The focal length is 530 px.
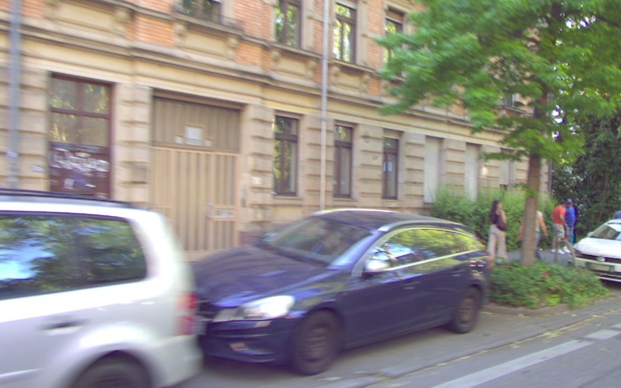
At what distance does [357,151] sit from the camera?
14.9 metres

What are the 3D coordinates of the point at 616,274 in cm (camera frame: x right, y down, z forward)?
(654, 167, 1133)

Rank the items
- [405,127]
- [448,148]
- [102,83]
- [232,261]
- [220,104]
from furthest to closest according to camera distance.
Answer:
[448,148] > [405,127] > [220,104] > [102,83] > [232,261]

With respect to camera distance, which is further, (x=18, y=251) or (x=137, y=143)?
(x=137, y=143)

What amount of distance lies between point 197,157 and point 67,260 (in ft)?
28.4

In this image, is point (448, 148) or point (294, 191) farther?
point (448, 148)

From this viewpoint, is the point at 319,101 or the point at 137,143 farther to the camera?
the point at 319,101

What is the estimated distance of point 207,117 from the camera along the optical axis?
1192 cm

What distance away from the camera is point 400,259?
239 inches

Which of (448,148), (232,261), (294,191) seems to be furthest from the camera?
(448,148)

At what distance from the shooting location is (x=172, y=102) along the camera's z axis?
11.4m

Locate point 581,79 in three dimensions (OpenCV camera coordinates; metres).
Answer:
(4.58, -1.85, 9.03)

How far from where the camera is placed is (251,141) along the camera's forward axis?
40.1 feet

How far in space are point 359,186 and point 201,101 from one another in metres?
5.18

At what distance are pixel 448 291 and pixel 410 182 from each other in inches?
370

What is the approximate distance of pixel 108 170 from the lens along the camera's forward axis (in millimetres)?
10441

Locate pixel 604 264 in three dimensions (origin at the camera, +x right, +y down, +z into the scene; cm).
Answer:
(626, 144, 1128)

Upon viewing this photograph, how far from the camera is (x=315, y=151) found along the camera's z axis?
536 inches

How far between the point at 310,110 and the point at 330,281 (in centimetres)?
879

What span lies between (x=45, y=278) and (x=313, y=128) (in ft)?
35.5

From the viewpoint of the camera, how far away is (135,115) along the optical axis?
10.4 m

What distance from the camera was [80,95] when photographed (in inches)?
396

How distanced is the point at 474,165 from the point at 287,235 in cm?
1406
